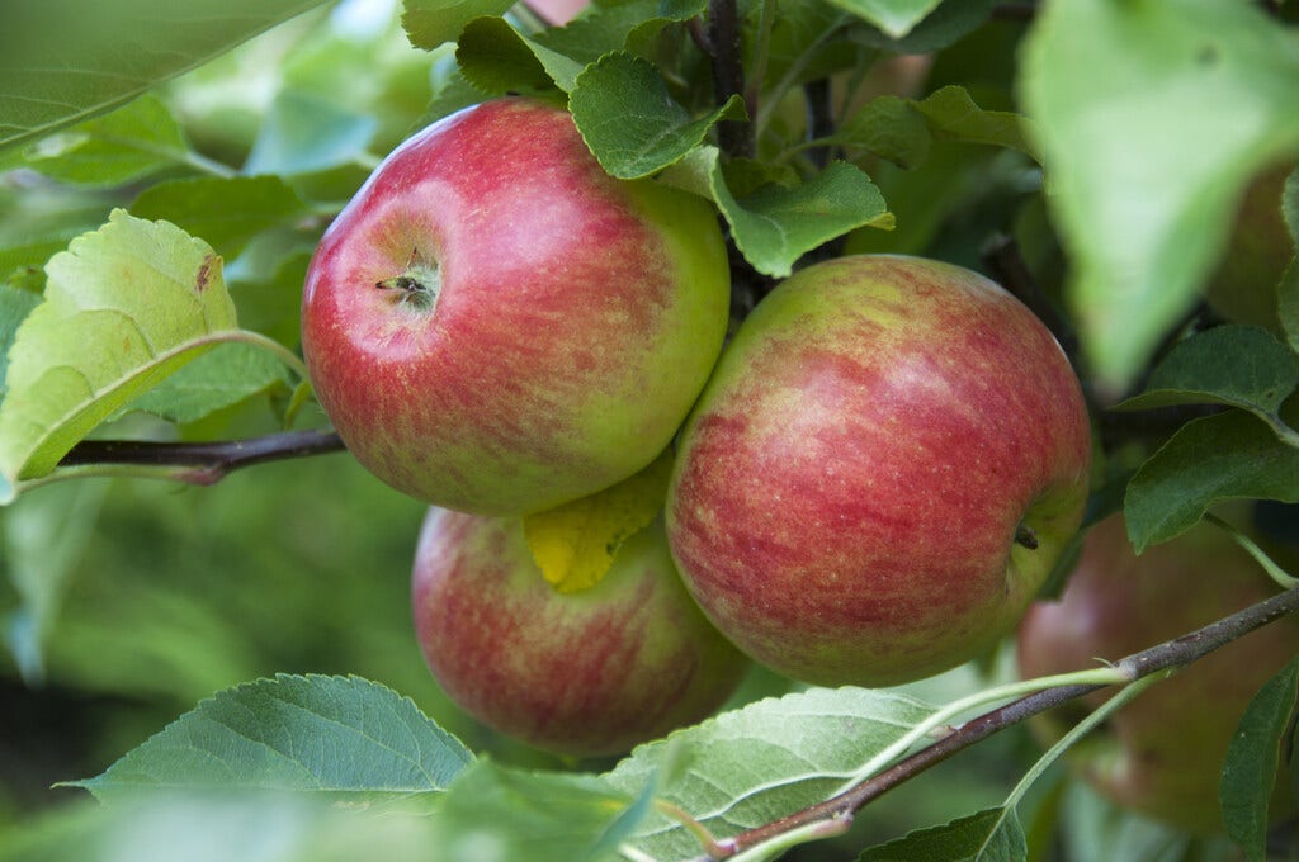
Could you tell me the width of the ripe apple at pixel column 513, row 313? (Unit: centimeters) 7.6
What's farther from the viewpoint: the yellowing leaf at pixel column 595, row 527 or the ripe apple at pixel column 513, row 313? yellowing leaf
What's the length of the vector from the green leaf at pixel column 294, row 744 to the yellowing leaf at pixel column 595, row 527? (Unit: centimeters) 7.4
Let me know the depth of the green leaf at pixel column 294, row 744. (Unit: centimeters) 34.2
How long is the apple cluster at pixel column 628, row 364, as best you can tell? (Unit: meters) 0.143
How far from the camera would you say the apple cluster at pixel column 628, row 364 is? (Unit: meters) 0.334
